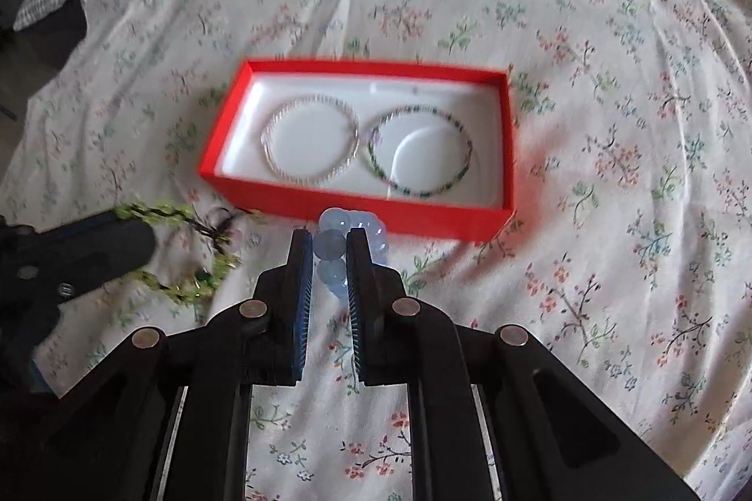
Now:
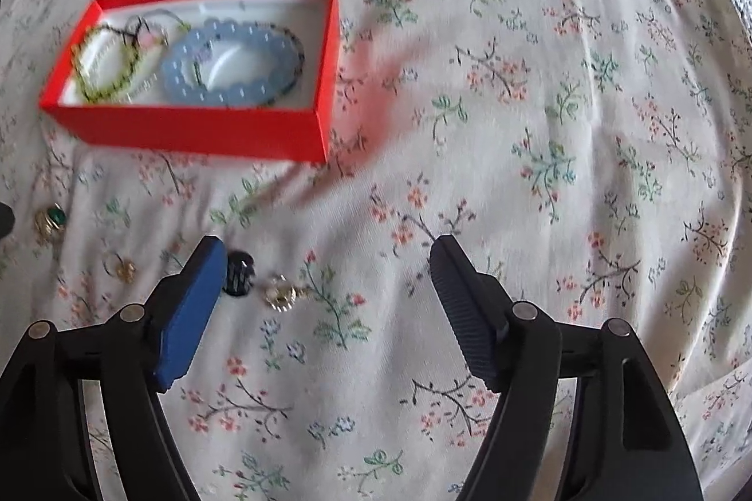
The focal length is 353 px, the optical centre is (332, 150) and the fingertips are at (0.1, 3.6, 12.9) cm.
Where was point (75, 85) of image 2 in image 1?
[236, 157]
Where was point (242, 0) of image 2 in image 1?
[415, 86]
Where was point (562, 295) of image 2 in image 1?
[655, 348]
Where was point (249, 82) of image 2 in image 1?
[432, 171]
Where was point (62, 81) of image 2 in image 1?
[219, 149]
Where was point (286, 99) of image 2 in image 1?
[461, 184]
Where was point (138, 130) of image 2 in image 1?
[312, 208]
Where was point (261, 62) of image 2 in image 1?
[441, 152]
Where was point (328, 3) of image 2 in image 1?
[501, 100]
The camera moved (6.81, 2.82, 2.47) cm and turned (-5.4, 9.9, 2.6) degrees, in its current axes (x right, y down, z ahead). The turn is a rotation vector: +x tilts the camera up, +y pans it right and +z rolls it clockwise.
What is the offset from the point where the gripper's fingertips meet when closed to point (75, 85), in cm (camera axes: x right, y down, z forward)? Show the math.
In image 1: (236, 157)
Lens distortion: too large to triangulate
Estimated depth ≈ 18.7 cm
Right of the camera ≈ -17.2 cm
Down from the camera ≈ -4.4 cm
Offset = (right, down, depth) − fingertips = (-17.2, -4.4, 18.7) − (0.1, 3.6, 12.9) = (-17.3, -8.0, 5.8) cm
Between the fingers? no
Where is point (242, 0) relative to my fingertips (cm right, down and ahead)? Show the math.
In image 1: (415, 86)
Lens distortion: too large to triangulate
Estimated depth ≈ 19.9 cm
Right of the camera ≈ -5.5 cm
Down from the camera ≈ -9.3 cm
Offset = (right, down, depth) − fingertips = (-5.5, -9.3, 19.9) − (0.1, 3.6, 12.9) = (-5.6, -12.9, 7.0) cm
Between the fingers? no
